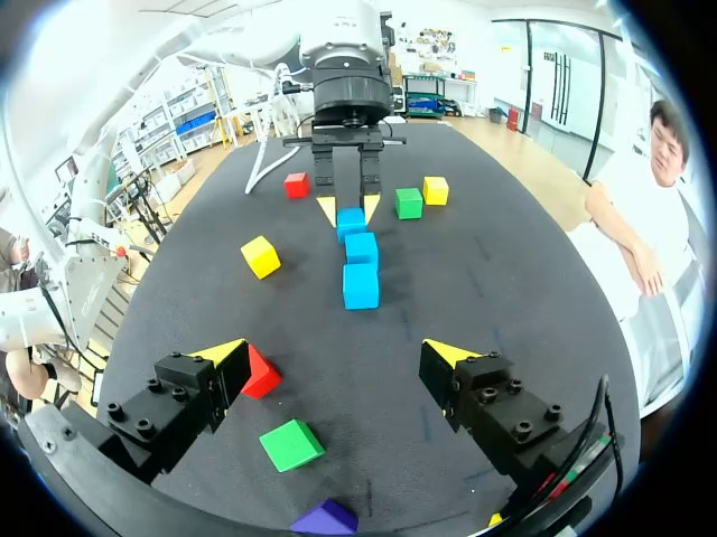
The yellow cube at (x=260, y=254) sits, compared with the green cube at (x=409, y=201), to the left in the photo.
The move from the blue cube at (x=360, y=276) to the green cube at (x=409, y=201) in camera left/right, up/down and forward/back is 2.7 in to the right, 3.4 in up and 3.0 in forward.
